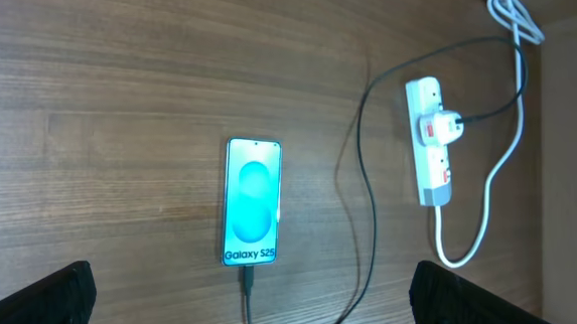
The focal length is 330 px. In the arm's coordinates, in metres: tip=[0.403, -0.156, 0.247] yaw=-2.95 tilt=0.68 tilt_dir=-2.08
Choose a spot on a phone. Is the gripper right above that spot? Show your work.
Phone: at (253, 156)
Spot straight below the gripper: (133, 205)
Error right in the picture ~ 0.131 m
Error up in the picture ~ 0.054 m
Picture right, in the arm's axes = (cos(yaw), sin(yaw)) = (cos(-2.95), sin(-2.95)) = (-0.982, -0.190)
Picture up, in the arm's axes = (-sin(yaw), cos(yaw)) = (0.190, -0.982)
Move = error right * picture right + error up * picture up = 0.131 * (-0.982, -0.190) + 0.054 * (0.190, -0.982) = (-0.118, -0.078) m
New position = tip + move = (0.403, -0.156) + (-0.118, -0.078) = (0.285, -0.234) m
Length of the move = sqrt((-0.118)**2 + (-0.078)**2) = 0.141 m
Lined up (within 0.02 m)? 0.141 >= 0.02, so no
